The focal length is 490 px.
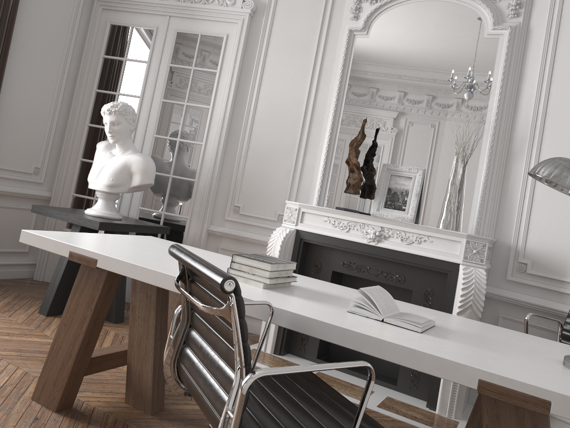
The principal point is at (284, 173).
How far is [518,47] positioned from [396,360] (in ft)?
9.51

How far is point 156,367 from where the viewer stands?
2.39 metres

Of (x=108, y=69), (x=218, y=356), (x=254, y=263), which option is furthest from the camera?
(x=108, y=69)

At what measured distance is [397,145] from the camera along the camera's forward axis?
386 centimetres

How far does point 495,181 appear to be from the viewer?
138 inches

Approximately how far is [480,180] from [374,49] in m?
1.37

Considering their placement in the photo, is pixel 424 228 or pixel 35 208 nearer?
pixel 424 228

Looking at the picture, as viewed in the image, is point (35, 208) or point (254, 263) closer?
point (254, 263)

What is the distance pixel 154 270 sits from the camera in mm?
1953

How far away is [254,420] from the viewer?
131 centimetres

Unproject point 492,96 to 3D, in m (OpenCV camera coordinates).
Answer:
(1.51, -0.56, 3.59)

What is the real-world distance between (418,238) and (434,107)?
107cm

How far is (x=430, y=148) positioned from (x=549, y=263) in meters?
1.13

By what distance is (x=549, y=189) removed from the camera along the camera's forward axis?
330 cm

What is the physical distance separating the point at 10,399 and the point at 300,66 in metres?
3.19

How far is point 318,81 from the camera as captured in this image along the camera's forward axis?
4.28 metres

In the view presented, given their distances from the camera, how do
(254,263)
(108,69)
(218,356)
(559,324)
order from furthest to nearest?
(108,69), (559,324), (254,263), (218,356)

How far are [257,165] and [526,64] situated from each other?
2239mm

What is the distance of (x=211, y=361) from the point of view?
1.26 m

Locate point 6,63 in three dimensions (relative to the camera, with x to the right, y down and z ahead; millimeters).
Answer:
(-2280, -905, 4027)

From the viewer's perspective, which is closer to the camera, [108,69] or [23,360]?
[23,360]

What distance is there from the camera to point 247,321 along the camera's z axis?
416 cm

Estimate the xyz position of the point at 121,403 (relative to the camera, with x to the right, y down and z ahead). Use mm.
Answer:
(-800, 1121, 2409)
